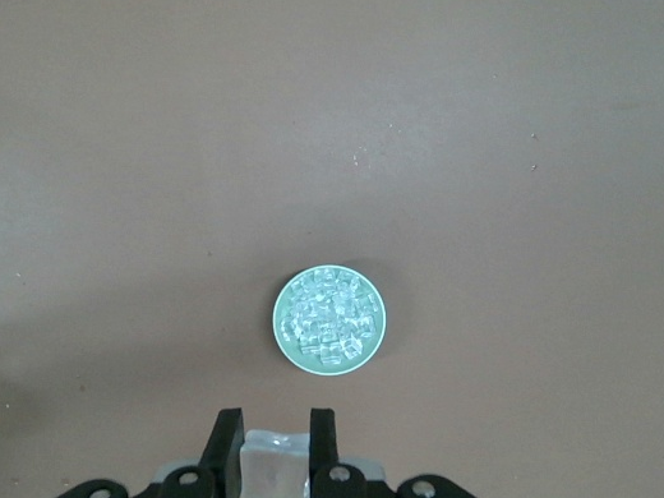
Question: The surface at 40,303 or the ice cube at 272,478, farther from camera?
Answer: The surface at 40,303

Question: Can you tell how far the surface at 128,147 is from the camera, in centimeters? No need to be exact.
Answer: 60 centimeters

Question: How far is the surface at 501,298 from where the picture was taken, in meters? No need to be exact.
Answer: 0.65 meters

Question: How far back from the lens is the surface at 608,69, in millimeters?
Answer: 620 millimeters

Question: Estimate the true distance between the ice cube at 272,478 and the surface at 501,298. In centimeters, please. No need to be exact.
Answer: 55 centimeters

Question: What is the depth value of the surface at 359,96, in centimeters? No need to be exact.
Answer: 61 centimeters

